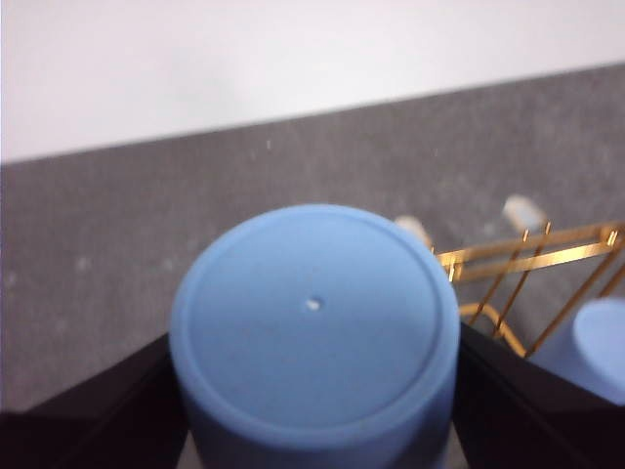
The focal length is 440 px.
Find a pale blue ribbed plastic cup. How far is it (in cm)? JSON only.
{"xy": [315, 322], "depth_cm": 8.6}
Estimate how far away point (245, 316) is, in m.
0.088
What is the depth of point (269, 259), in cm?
9.6
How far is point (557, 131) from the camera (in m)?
0.625
